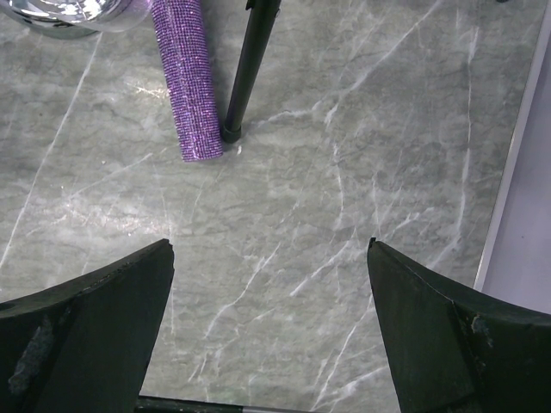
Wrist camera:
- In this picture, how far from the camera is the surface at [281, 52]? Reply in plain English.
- From where the picture was taken, the surface at [281, 52] is about 30.6 centimetres away.
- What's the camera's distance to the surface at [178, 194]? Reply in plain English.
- Looking through the camera, the surface at [178, 194] is about 32.8 centimetres away.
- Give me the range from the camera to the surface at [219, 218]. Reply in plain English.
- Seen from the camera, the surface at [219, 218] lies at a depth of 33.4 centimetres.
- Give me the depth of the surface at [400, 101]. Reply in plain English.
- From the viewpoint of this photo, the surface at [400, 101] is 31.7 centimetres away.
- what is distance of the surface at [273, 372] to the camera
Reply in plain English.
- The estimated depth of the surface at [273, 372] from the camera is 36.9 centimetres.
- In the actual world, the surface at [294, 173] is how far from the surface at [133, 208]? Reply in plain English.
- distance from the surface at [294, 173] to the surface at [133, 208] is roughly 16.1 centimetres
